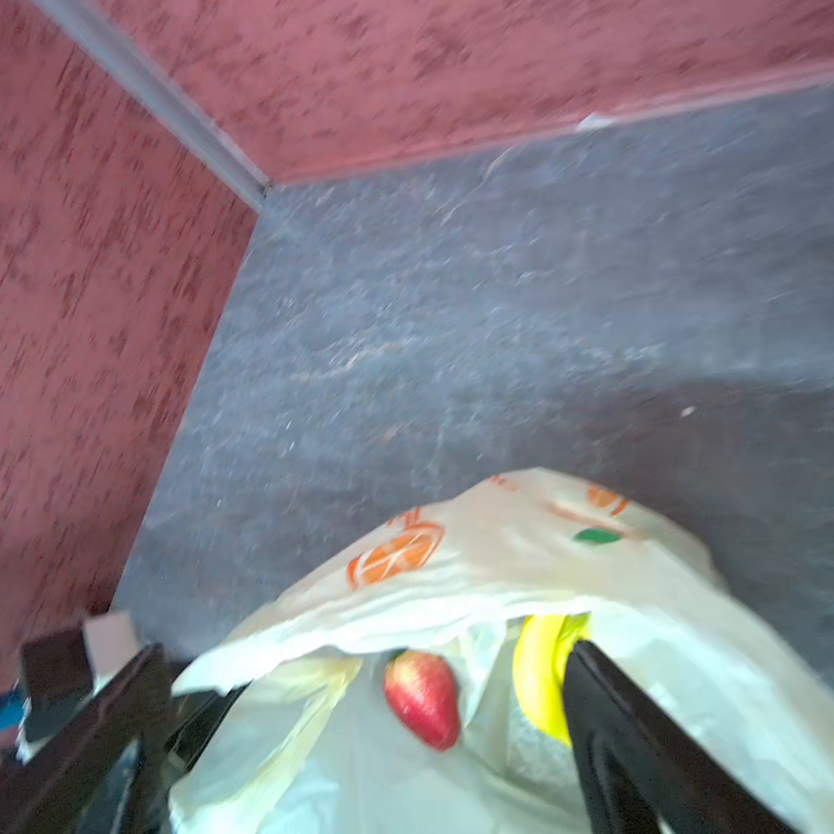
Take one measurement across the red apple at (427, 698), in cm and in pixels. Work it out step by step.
Physical span ≈ 5.2 cm
Opposite edges: (399, 717), (455, 681)
Span in the image = √((455 - 399)² + (717 - 681)²) = 67 px
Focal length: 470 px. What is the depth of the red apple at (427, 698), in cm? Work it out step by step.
Depth = focal length × physical span / span in the image = 470 × 5.2 / 67 = 36.5 cm
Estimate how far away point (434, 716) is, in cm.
35.9
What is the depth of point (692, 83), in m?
0.450
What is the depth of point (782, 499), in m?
0.322
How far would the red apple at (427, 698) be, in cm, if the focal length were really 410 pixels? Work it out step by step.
Depth = focal length × physical span / span in the image = 410 × 5.2 / 67 = 31.8 cm
